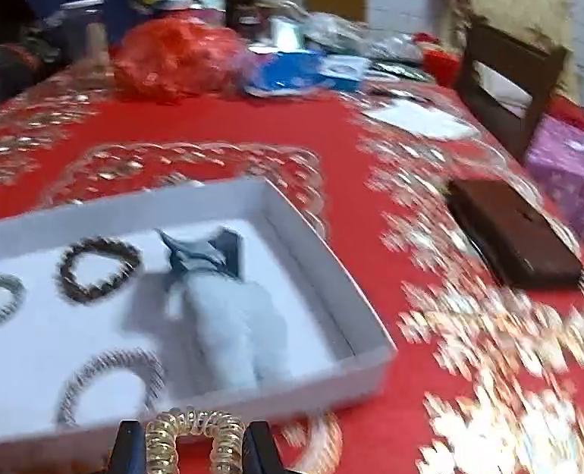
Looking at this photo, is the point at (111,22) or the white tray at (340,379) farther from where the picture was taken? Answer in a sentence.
For the point at (111,22) versus the white tray at (340,379), the deeper object is the point at (111,22).

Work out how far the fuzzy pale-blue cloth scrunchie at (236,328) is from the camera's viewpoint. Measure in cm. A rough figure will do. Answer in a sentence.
The distance from the camera to the fuzzy pale-blue cloth scrunchie at (236,328) is 23 centimetres.

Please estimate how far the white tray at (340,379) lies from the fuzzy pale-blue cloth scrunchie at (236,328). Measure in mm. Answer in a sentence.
The fuzzy pale-blue cloth scrunchie at (236,328) lies at a distance from the white tray at (340,379) of about 59 millimetres.

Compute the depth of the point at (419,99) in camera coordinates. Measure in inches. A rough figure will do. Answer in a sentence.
From the lens, the point at (419,99) is about 32 inches away.

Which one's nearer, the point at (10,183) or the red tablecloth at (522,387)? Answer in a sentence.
Of the point at (10,183) and the red tablecloth at (522,387), the lower depth value goes to the red tablecloth at (522,387).

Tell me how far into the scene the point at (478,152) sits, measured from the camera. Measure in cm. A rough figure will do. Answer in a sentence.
The depth of the point at (478,152) is 61 centimetres.

